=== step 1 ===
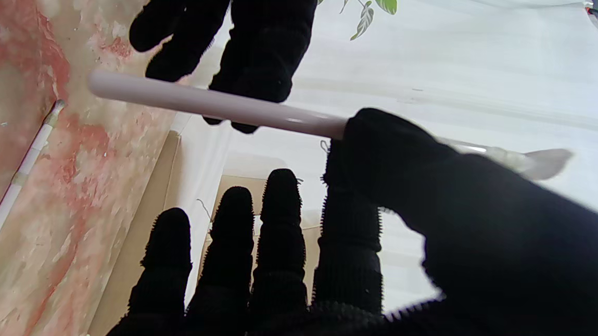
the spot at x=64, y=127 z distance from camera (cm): 27
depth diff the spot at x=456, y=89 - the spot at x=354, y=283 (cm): 70
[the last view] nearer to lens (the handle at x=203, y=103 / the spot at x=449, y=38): handle at x=203, y=103
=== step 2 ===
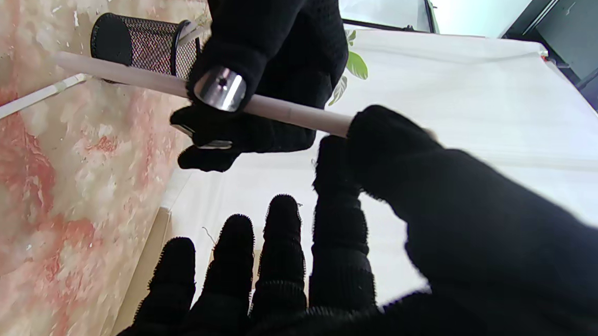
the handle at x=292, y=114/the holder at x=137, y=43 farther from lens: holder
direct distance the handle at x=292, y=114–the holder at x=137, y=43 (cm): 30
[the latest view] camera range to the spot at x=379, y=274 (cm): 59
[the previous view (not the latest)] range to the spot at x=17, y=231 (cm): 24
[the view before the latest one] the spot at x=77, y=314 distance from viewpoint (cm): 38
